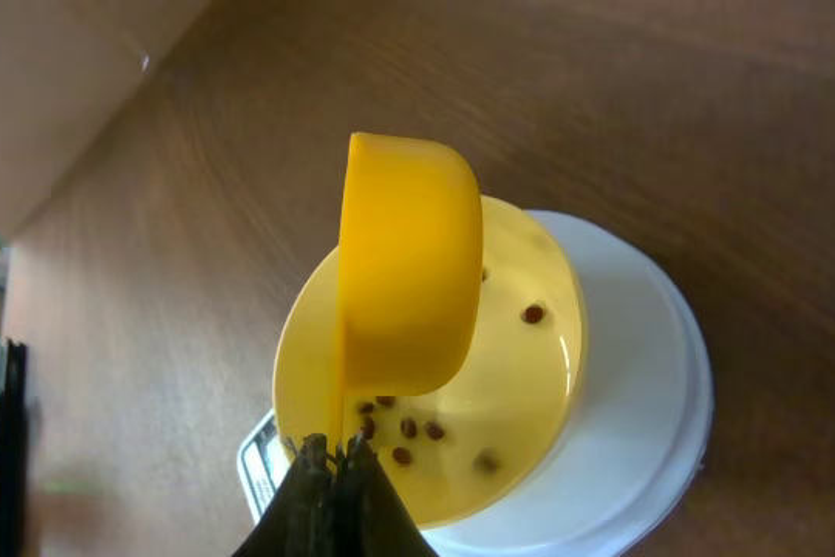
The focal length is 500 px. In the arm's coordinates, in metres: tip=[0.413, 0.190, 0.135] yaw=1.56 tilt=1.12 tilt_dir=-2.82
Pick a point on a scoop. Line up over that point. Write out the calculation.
Scoop: pixel (408, 279)
Where the gripper would land: (468, 509)
Gap right in the image ≈ 0.019 m (as if seen from straight overhead; perspective puts the point's pixel left of the landing spot)
Gap up in the image ≈ 0.031 m
Image right, in the arm's axes = (cos(yaw), sin(yaw)) = (cos(1.56), sin(1.56)) = (0.011, 1.000)
Image up, in the arm's axes = (-sin(yaw), cos(yaw)) = (-1.000, 0.011)
Move = gap right × image right + gap up × image up = 0.019 × (0.011, 1.000) + 0.031 × (-1.000, 0.011) = (-0.031, 0.019) m
Target = tip + move = (0.413, 0.190) + (-0.031, 0.019) = (0.382, 0.209) m
Length of the move = √((-0.031)² + 0.019²) = 0.036 m
Lined up before the move (within 0.02 m)? 0.036 ≥ 0.02, so no
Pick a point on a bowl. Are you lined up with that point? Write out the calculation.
Bowl: pixel (534, 372)
Where the gripper would land: (468, 509)
Gap right in the image ≈ 0.016 m
Gap up in the image ≈ 0.049 m
Image right, in the arm's axes = (cos(yaw), sin(yaw)) = (cos(1.56), sin(1.56)) = (0.011, 1.000)
Image up, in the arm's axes = (-sin(yaw), cos(yaw)) = (-1.000, 0.011)
Move = gap right × image right + gap up × image up = 0.016 × (0.011, 1.000) + 0.049 × (-1.000, 0.011) = (-0.049, 0.017) m
Target = tip + move = (0.413, 0.190) + (-0.049, 0.017) = (0.364, 0.207) m
Length of the move = √((-0.049)² + 0.017²) = 0.052 m
Lined up (within 0.02 m)? 0.052 ≥ 0.02, so no
